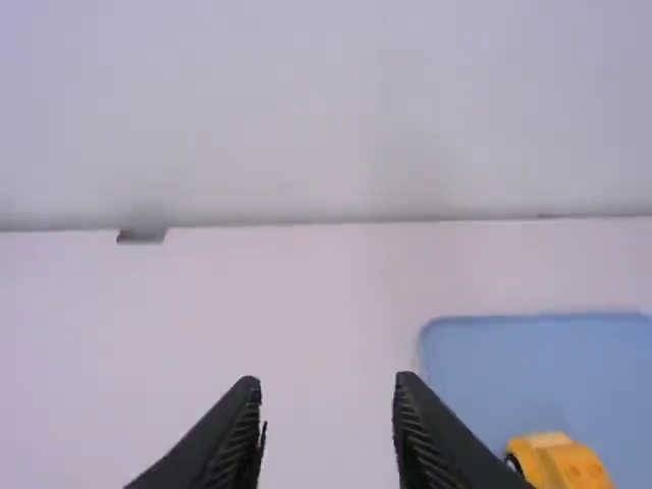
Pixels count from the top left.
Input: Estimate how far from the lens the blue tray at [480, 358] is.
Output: 0.41 m or so.
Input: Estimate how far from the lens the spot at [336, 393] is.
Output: 0.39 m or so.
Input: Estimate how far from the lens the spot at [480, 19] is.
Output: 0.41 m or so.
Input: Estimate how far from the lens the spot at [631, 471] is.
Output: 0.34 m or so.
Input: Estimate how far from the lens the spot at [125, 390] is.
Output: 0.39 m or so.
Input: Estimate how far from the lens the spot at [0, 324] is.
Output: 0.45 m or so.
